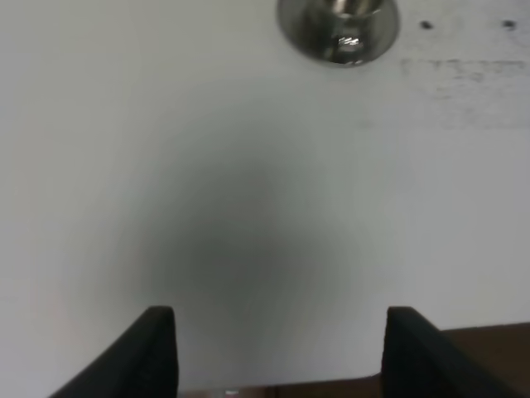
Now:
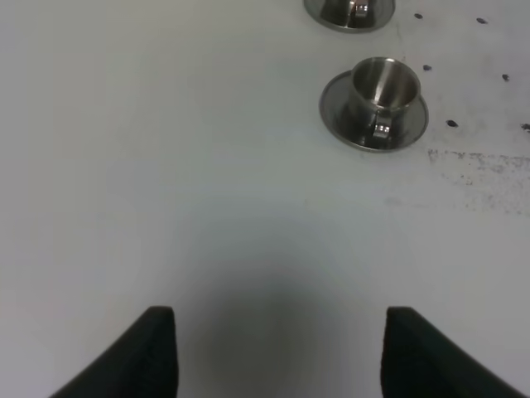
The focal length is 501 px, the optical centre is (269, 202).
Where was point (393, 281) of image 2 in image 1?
[367, 217]
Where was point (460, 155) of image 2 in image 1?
[436, 63]
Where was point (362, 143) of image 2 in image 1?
[328, 56]
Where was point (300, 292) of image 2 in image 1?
[268, 238]
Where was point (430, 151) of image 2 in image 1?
[403, 61]
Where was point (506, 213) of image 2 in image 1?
[485, 128]
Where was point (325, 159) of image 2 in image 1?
[287, 80]
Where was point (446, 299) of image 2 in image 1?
[423, 231]
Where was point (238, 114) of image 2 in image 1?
[181, 29]
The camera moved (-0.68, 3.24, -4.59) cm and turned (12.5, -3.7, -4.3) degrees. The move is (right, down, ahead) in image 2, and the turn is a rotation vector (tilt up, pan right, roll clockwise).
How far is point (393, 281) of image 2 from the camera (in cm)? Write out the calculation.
Same point in image 1: (367, 217)
Lens distortion: small
Corrected for the turn = (367, 217) rotated by (-12.5, 3.7, 4.3) degrees = (399, 339)
Disparity in y = 339 - 281 = 58 px
Pixels from centre = 339 - 202 = 137 px
Depth = (focal length * move down - pixels from centre * move ahead) / disparity = (501 * 3.24 - 137 * (-4.59)) / 58 = (1623.24 - (-628.83)) / 58 = 2252.07 / 58 = 38.8 cm
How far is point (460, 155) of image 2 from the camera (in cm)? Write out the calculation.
Same point in image 1: (436, 63)
Lens distortion: small
Corrected for the turn = (436, 63) rotated by (-12.5, 3.7, 4.3) degrees = (473, 188)
Disparity in y = 188 - 155 = 33 px
Pixels from centre = 188 - 202 = -14 px
Depth = (focal length * move down - pixels from centre * move ahead) / disparity = (501 * 3.24 - (-14) * (-4.59)) / 33 = (1623.24 - 64.26) / 33 = 1558.98 / 33 = 47.2 cm
